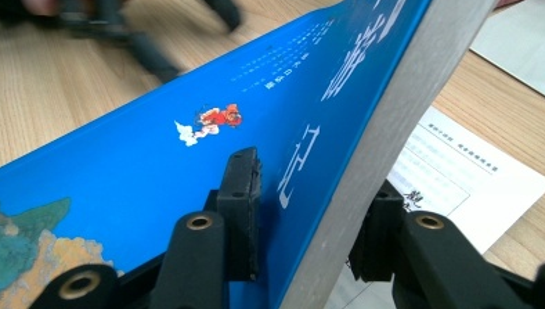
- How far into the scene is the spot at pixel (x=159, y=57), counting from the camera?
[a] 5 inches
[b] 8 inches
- b
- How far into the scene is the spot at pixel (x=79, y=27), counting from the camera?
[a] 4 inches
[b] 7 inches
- b
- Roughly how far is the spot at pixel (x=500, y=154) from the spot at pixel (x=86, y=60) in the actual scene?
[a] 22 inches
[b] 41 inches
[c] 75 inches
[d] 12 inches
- d
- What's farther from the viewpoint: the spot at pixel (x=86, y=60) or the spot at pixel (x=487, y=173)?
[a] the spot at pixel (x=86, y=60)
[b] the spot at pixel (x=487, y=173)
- a
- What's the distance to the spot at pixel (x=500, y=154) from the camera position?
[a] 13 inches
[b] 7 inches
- b
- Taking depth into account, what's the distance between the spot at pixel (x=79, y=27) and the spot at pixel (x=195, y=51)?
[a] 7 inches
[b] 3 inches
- b
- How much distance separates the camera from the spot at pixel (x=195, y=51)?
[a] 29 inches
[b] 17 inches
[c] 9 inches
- c
